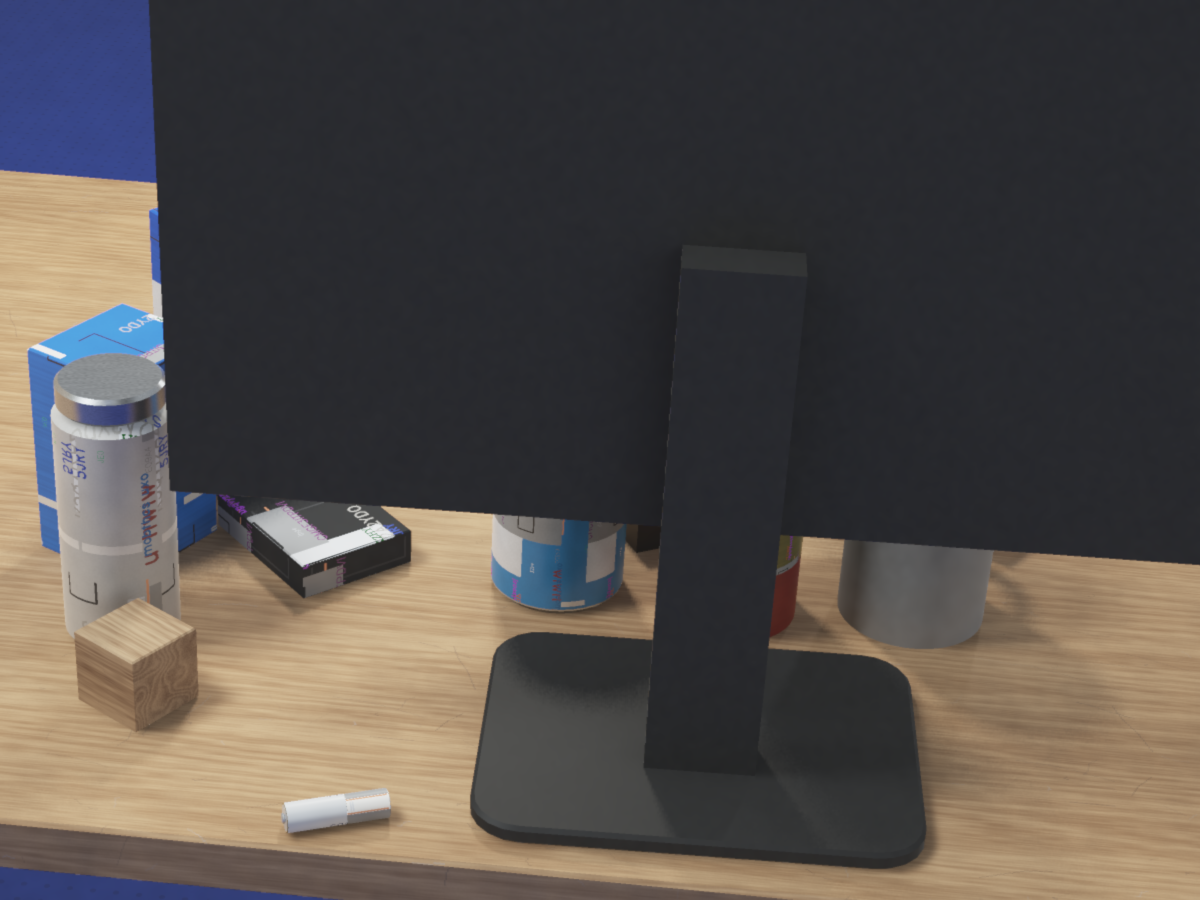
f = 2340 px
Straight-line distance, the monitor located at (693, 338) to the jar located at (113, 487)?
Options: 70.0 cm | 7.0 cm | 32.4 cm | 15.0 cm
32.4 cm
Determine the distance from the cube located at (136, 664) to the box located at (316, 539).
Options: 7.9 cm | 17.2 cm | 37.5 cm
17.2 cm
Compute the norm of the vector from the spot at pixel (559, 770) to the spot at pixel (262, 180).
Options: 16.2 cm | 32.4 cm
32.4 cm
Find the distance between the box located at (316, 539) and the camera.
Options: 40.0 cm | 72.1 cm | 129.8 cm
129.8 cm
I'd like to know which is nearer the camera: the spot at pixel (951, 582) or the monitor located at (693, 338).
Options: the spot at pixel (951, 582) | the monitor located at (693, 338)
the monitor located at (693, 338)
